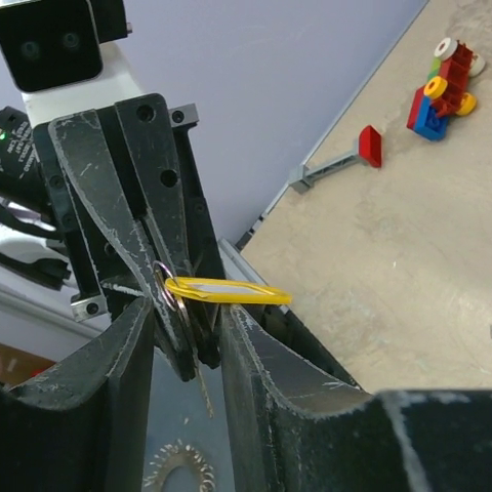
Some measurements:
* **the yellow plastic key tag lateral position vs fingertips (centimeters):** right: 1.0
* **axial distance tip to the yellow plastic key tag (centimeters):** 0.7
